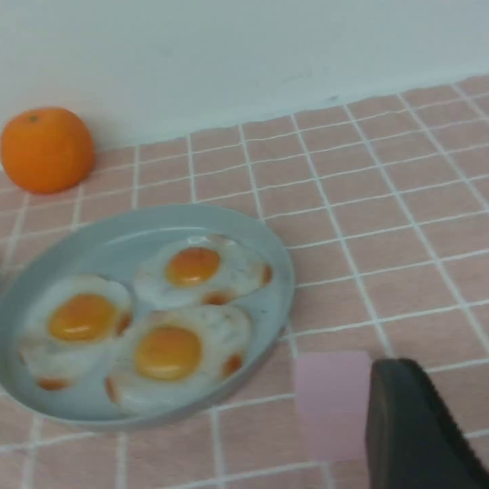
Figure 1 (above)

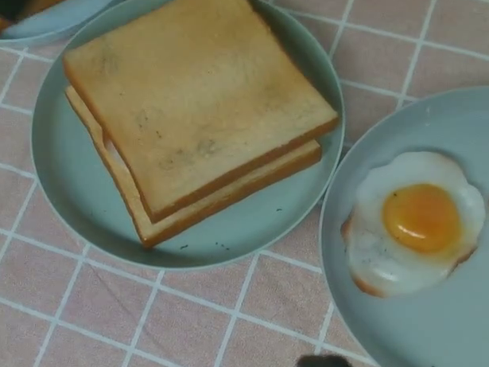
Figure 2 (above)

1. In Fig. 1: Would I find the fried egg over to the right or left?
left
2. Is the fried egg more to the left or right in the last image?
right
